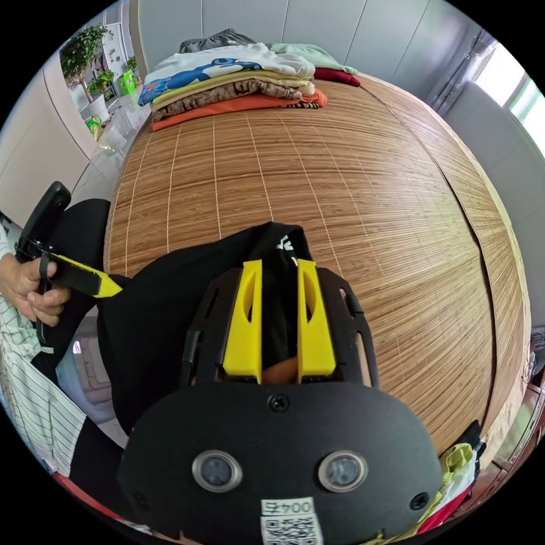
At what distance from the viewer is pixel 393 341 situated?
0.708ft

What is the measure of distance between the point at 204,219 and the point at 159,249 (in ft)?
0.27

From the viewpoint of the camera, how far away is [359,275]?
0.24 meters

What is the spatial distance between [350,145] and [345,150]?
0.103ft

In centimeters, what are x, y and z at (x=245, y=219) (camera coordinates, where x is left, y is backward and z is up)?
(4.0, -24.4, 7.7)

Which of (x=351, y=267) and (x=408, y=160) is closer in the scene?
(x=351, y=267)

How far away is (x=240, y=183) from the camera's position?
0.26 metres

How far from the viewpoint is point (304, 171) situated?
0.28 metres

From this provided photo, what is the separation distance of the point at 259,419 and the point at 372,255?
10.63 inches

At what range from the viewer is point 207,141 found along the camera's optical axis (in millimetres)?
282

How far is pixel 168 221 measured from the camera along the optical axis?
23.5 cm

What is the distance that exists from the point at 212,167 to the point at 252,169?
0.230 ft

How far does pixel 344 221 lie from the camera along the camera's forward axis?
256 mm

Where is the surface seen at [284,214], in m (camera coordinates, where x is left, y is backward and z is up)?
(-0.017, -0.251, 0.087)

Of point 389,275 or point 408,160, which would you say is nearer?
point 389,275

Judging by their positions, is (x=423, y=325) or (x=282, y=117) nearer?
(x=423, y=325)

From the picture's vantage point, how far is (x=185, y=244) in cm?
22.9

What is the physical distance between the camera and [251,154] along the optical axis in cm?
27.8

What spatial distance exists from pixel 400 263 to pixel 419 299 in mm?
74

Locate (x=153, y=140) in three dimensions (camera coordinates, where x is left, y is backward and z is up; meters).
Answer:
(0.280, -0.280, 0.300)

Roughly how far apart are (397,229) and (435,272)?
0.405 ft
